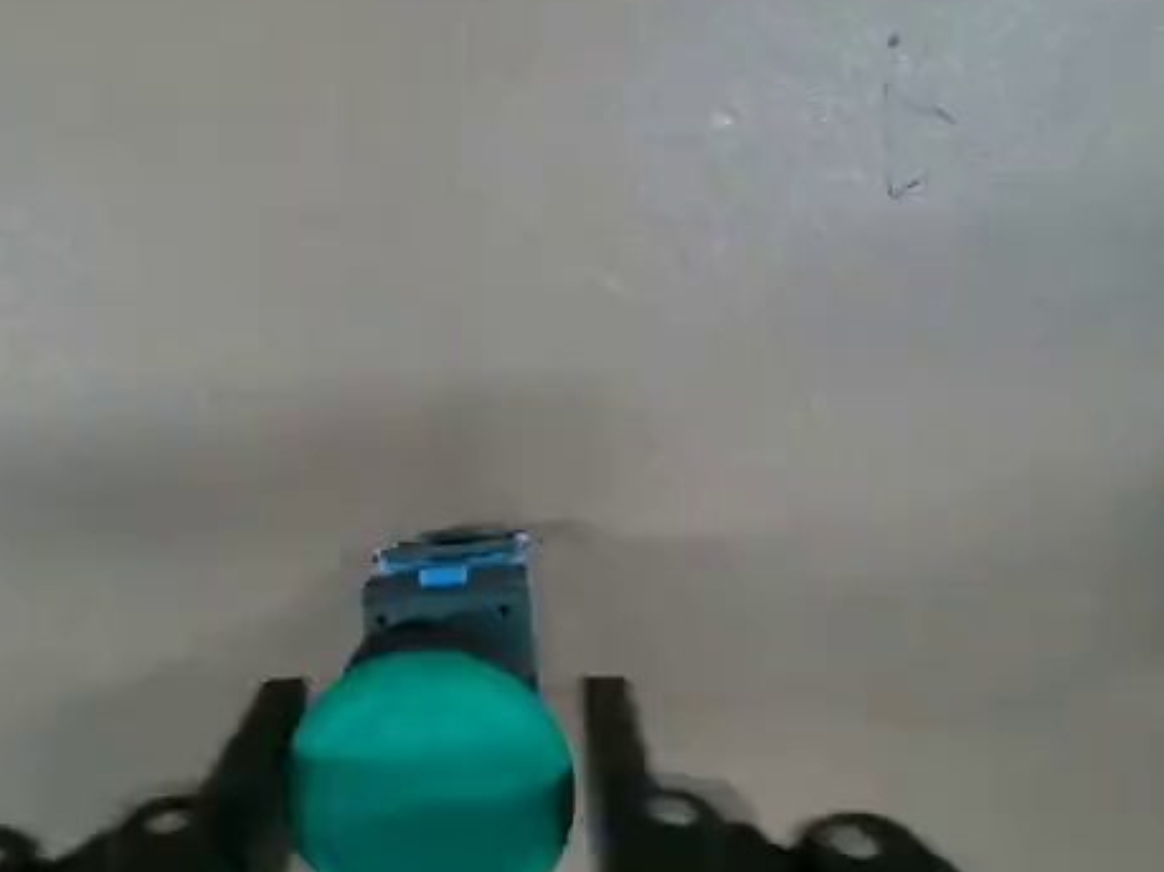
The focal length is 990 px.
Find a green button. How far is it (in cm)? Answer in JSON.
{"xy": [432, 761], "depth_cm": 12.6}
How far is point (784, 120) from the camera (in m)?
0.19
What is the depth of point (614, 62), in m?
0.19
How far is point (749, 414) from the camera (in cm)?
19.7
